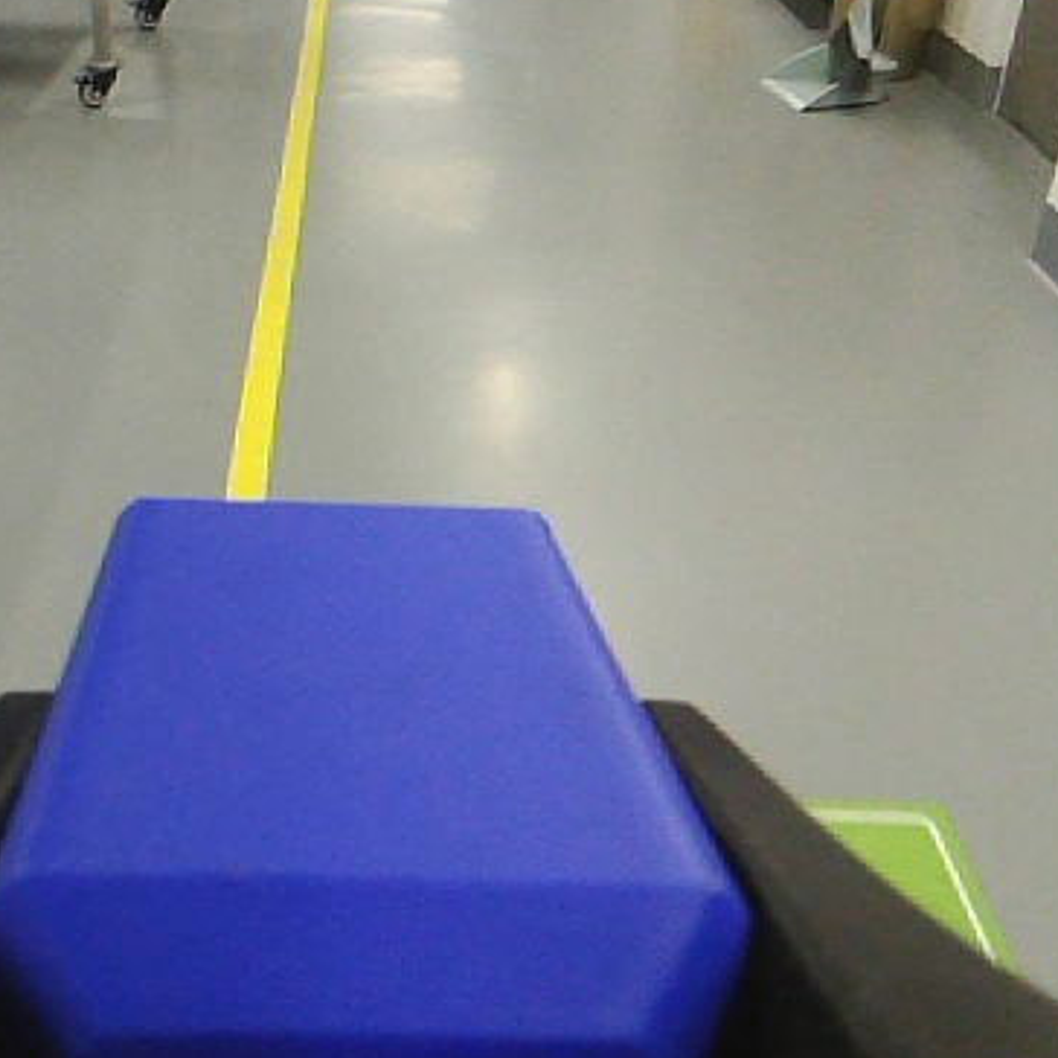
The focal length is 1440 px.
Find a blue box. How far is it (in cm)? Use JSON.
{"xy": [364, 899], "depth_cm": 8.9}
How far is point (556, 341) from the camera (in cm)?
242.3
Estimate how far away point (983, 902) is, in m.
1.393
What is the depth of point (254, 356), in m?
2.338
